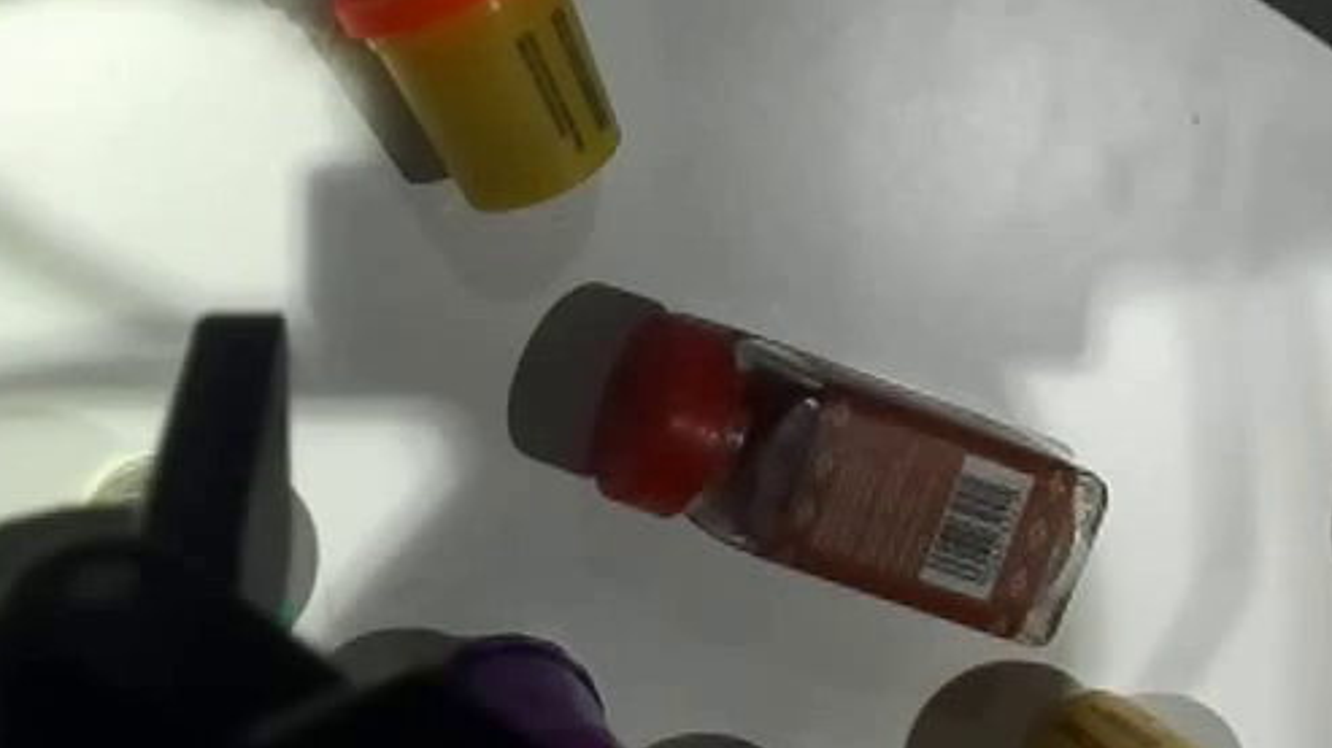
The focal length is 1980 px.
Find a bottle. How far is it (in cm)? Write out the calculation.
Position in the image: (844, 476)
Opposite edges: (603, 390), (1081, 563)
Apparent size = √((1081 − 603)² + (563 − 390)²) = 508 px
Actual size ≈ 11.5 cm
Distance from the camera = focal length × actual size / apparent size = 1980 × 11.5 / 508 = 44.8 cm
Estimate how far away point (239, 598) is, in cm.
11.6
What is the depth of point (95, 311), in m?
0.447
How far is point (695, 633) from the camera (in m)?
0.481
